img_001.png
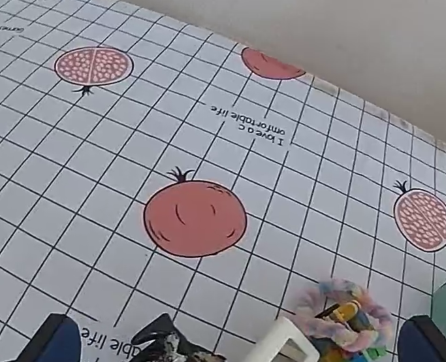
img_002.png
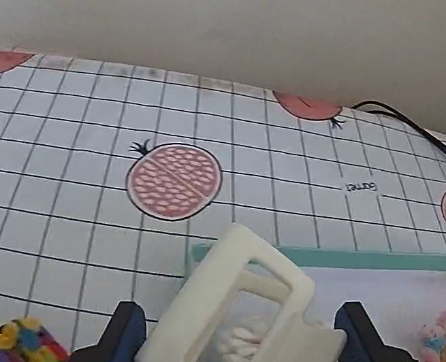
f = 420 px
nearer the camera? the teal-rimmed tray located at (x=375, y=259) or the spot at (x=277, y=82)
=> teal-rimmed tray located at (x=375, y=259)
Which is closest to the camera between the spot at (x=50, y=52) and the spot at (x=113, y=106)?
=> spot at (x=113, y=106)
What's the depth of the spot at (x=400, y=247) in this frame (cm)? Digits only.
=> 28.9
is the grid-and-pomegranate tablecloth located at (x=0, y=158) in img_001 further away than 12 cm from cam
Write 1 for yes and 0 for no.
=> 1
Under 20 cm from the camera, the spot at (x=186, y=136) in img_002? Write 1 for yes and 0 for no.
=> 0
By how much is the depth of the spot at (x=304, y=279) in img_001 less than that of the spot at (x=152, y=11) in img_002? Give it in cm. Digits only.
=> 12.4
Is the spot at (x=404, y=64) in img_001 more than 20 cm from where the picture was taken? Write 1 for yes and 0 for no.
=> 1
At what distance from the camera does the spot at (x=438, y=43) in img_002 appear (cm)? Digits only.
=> 40.5
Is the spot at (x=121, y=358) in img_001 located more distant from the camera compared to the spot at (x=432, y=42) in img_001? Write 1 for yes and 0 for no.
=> 0
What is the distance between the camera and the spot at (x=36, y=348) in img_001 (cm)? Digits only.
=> 8.4
